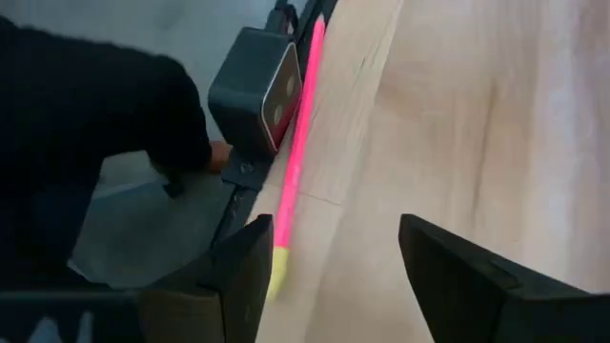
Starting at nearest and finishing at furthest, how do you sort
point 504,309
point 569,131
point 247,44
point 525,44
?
point 504,309, point 247,44, point 569,131, point 525,44

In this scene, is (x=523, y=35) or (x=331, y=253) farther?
(x=523, y=35)

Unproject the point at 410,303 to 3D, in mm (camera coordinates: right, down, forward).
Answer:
(50, 62, 148)

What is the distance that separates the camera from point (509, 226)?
0.162 meters

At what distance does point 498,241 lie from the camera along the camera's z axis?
159 millimetres

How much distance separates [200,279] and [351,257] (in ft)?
0.340

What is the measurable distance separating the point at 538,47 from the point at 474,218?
0.434ft

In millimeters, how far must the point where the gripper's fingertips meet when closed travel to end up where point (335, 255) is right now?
51

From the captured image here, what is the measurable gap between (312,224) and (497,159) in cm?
11.1

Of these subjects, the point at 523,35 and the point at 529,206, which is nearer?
the point at 529,206

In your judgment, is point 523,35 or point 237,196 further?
point 523,35

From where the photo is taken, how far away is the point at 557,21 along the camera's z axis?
0.212 meters

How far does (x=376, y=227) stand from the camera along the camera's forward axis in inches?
6.30

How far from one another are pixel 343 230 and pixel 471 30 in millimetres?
163

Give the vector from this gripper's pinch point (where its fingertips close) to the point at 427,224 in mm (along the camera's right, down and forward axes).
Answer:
(26, -3, -16)

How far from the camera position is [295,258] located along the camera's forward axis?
154 mm

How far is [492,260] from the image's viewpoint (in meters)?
0.069

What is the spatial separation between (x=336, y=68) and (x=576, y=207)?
15.4 centimetres

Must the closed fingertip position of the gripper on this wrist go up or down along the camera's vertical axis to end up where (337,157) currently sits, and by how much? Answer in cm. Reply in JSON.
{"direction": "up", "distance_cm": 2.7}

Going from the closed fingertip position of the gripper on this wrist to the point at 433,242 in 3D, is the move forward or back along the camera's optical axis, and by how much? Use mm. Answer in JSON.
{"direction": "back", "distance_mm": 28}

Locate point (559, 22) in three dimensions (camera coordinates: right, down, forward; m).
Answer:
(0.174, -0.103, 0.212)

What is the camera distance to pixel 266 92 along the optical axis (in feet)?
0.415

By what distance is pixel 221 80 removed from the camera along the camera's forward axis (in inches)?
5.00

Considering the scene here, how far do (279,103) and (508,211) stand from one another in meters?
0.133

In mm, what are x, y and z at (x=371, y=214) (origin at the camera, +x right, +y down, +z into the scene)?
(34, 22, 162)

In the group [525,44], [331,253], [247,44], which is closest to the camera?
[247,44]

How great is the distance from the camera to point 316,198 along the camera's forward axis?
16.5 cm
